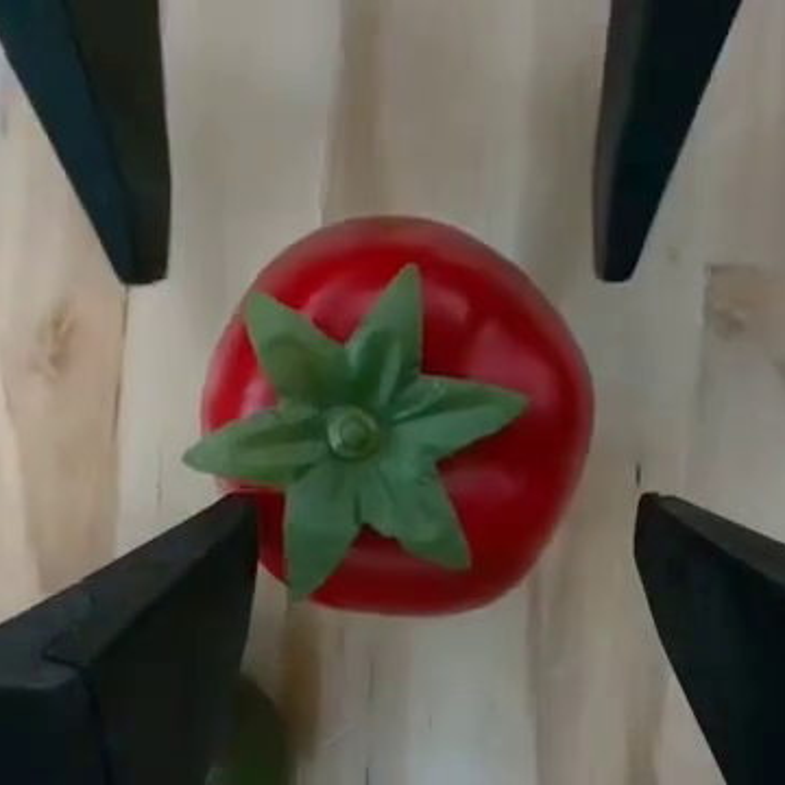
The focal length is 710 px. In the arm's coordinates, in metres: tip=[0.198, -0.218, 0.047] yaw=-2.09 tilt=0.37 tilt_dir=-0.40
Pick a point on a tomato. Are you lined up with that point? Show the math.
Tomato: pixel (389, 415)
Spot straight below the gripper: (451, 522)
Gap right in the picture ~ -0.009 m
Gap up in the picture ~ 0.016 m
Picture right, in the arm's axes = (cos(yaw), sin(yaw)) = (cos(-2.09), sin(-2.09)) = (-0.496, -0.868)
Picture up, in the arm's axes = (-sin(yaw), cos(yaw)) = (0.868, -0.496)
Move = gap right * picture right + gap up * picture up = -0.009 * (-0.496, -0.868) + 0.016 * (0.868, -0.496) = (0.018, 0.000) m
Target = tip + move = (0.198, -0.218) + (0.018, 0.000) = (0.216, -0.218) m
Distance to move = sqrt(0.018**2 + 0.000**2) = 0.018 m
Lined up (within 0.02 m)? 0.018 < 0.02, so yes
